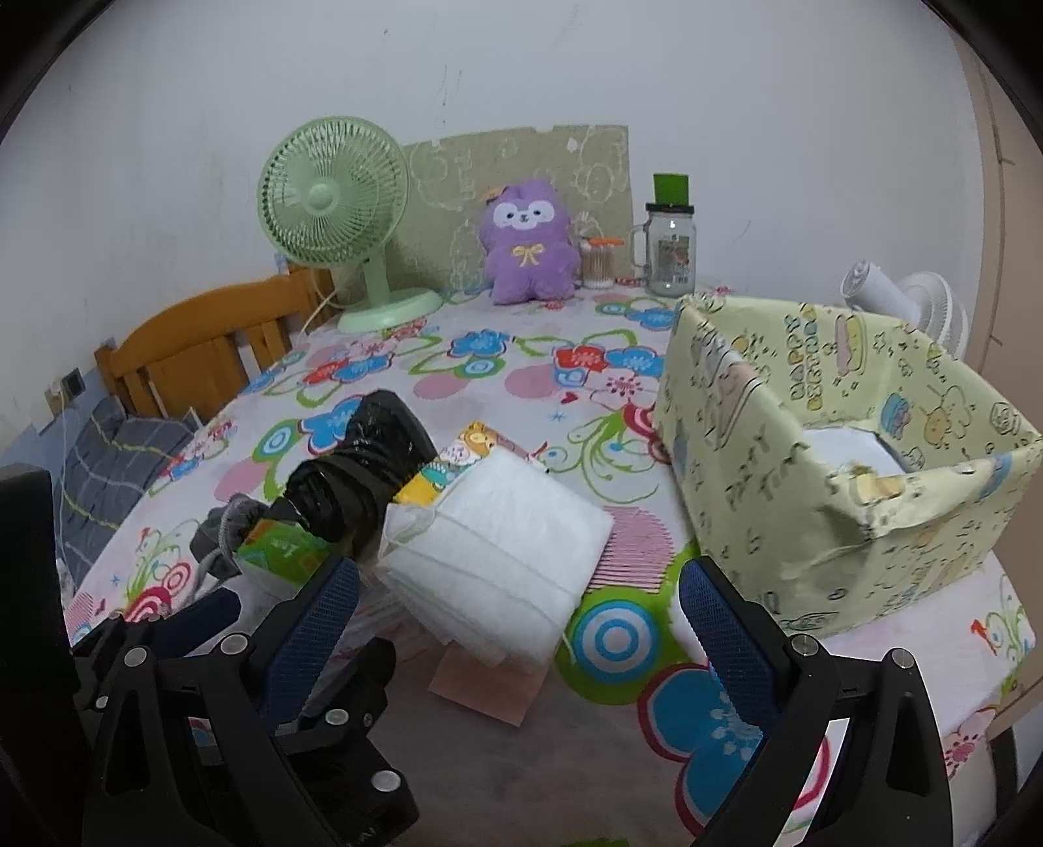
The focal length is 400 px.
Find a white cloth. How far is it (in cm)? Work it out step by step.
Location: (494, 569)
Opposite edges: (394, 505), (580, 599)
Size in pixels = √((580 − 394)² + (599 − 505)²) = 208 px
True size ≈ 7.9 cm
Distance = focal length × true size ÷ size in pixels = 400 × 7.9 ÷ 208 = 15.2 cm
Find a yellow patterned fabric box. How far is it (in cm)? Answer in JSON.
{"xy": [831, 548], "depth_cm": 7.9}
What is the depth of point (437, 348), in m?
0.44
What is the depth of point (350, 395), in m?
0.37
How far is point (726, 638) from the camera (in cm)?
7.9
